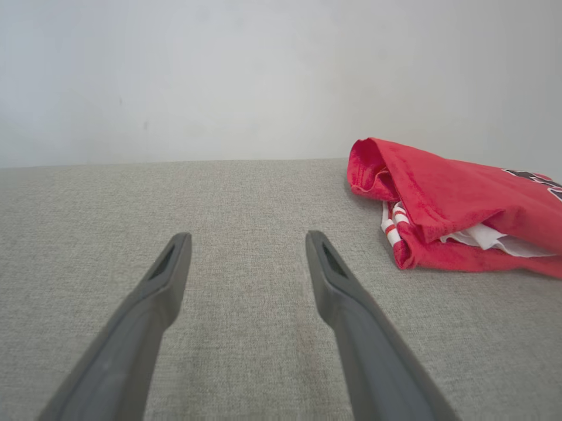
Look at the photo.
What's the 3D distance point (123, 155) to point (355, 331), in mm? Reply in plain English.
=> Looks like 522 mm.
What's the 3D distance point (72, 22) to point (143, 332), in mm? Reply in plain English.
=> Looks like 501 mm.
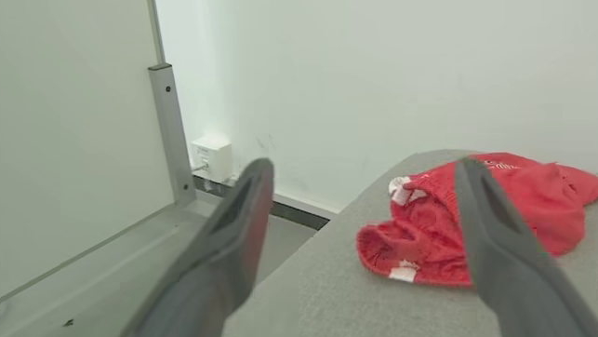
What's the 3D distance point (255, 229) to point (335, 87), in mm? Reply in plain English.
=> Looks like 771 mm.
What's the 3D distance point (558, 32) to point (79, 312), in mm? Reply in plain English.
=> Looks like 941 mm.
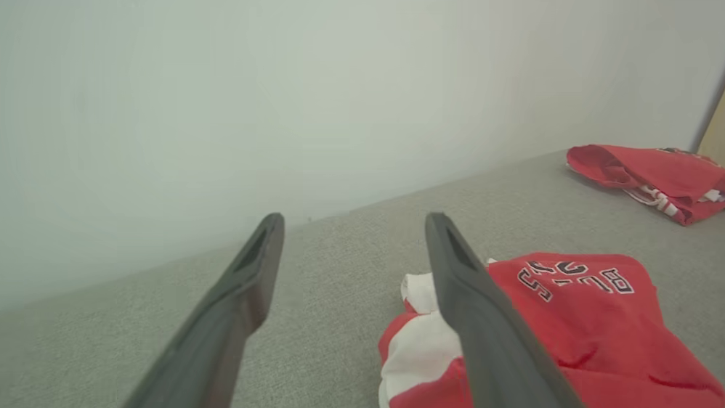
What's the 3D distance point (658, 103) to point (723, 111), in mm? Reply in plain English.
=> Looks like 301 mm.
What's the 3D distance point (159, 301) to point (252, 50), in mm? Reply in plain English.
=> Looks like 305 mm.
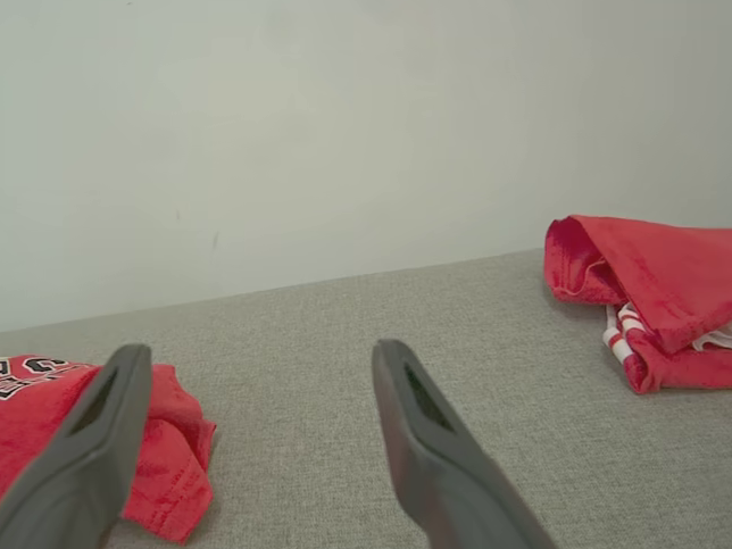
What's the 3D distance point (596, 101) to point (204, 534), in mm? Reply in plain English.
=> Looks like 535 mm.
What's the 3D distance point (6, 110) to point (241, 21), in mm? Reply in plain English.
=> Looks like 257 mm.
